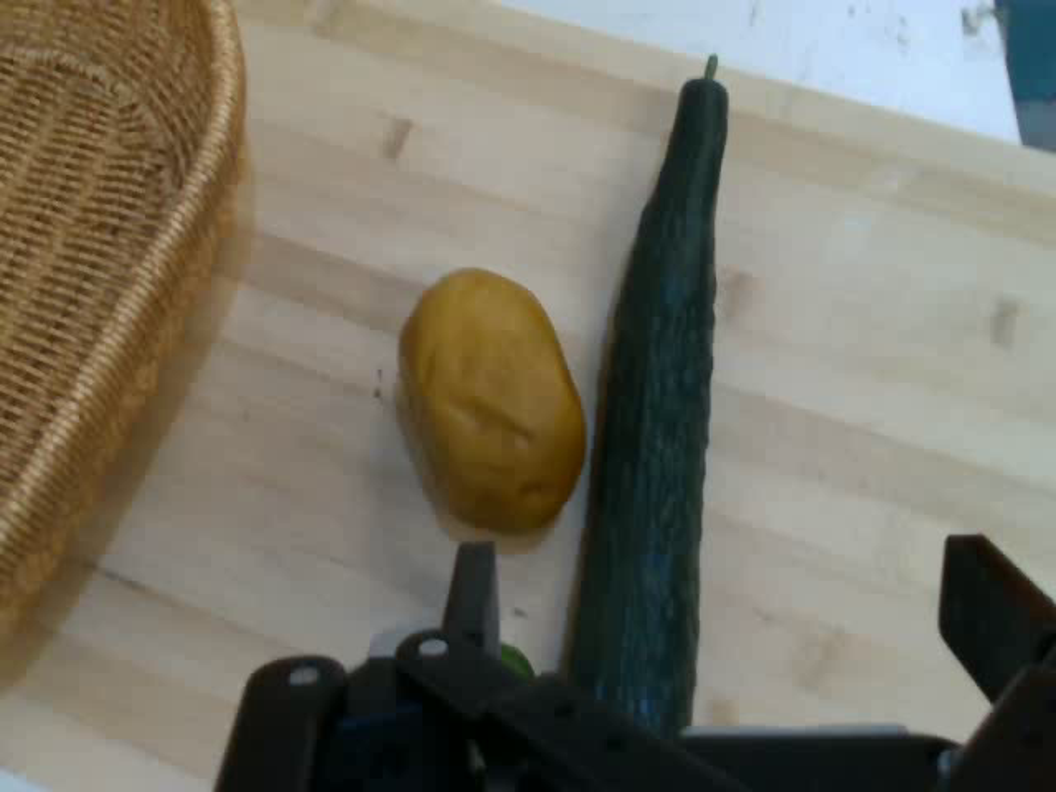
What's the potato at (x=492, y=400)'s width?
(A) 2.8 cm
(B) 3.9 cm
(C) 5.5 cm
C

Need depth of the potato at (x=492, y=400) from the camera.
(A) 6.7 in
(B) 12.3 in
B

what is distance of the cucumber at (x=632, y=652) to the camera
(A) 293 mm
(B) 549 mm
A

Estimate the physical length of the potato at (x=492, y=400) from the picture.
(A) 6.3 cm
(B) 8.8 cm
B

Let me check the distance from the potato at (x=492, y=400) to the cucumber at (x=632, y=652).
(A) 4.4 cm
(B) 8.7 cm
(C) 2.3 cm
B

